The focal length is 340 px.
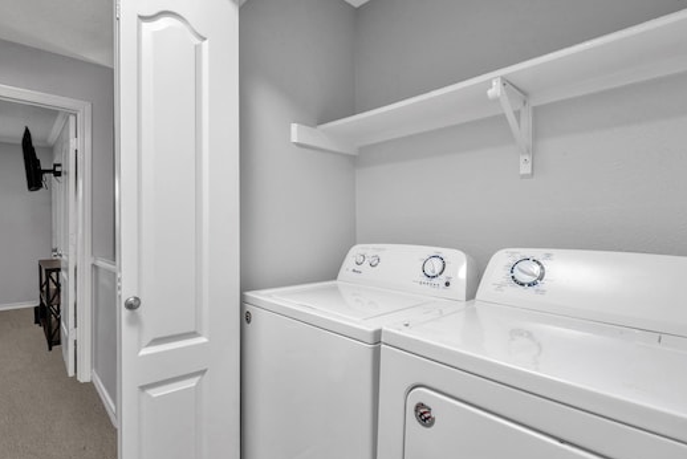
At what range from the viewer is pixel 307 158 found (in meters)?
1.66

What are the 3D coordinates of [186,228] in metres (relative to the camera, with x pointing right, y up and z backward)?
(-0.55, 0.00, -1.18)

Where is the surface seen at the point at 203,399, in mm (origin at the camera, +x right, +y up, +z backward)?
(-509, -620, -1213)

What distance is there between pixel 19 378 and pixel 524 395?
3774mm

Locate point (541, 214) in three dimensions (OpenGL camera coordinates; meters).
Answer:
(0.72, 0.05, -1.25)

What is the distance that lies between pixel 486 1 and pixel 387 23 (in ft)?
1.72

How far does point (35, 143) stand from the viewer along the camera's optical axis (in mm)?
5075

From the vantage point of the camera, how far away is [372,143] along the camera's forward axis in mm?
1793

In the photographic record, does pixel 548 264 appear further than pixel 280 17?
No

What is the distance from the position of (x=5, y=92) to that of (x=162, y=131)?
1942 mm

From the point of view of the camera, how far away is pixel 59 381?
269 cm

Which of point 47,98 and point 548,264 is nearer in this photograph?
point 548,264

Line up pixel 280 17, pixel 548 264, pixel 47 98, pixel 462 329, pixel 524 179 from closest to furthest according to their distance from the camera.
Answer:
pixel 462 329, pixel 548 264, pixel 524 179, pixel 280 17, pixel 47 98

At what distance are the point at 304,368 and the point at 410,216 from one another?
2.91ft

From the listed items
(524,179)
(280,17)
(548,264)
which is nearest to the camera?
(548,264)

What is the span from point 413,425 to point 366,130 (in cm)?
128

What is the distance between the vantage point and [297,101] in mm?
1641

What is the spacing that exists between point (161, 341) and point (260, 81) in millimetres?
1119

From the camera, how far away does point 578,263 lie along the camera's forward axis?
3.33ft

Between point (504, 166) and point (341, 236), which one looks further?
point (341, 236)

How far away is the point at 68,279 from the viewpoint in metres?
2.86

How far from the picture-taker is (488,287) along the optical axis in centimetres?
115

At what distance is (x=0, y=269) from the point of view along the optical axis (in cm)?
500
